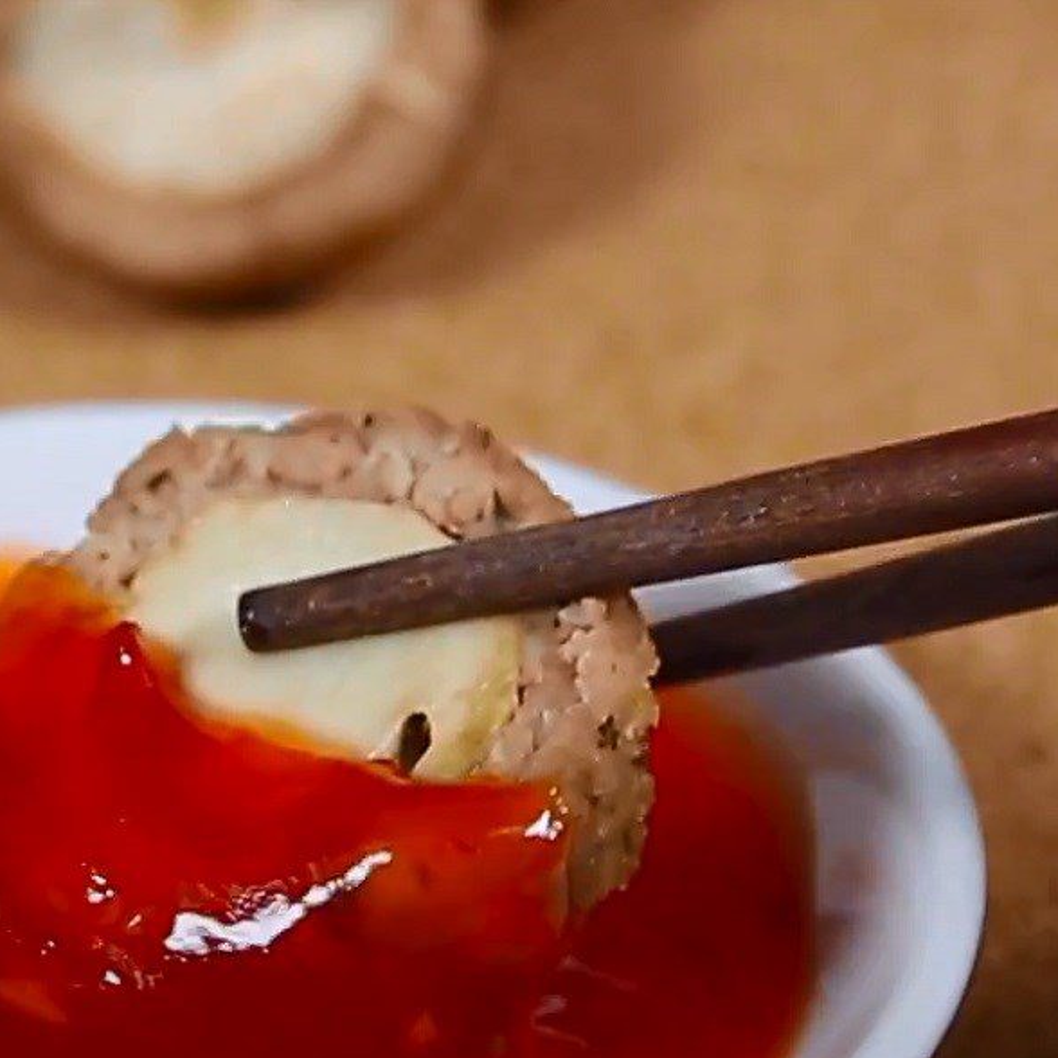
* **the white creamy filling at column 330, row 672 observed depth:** 18.9 cm
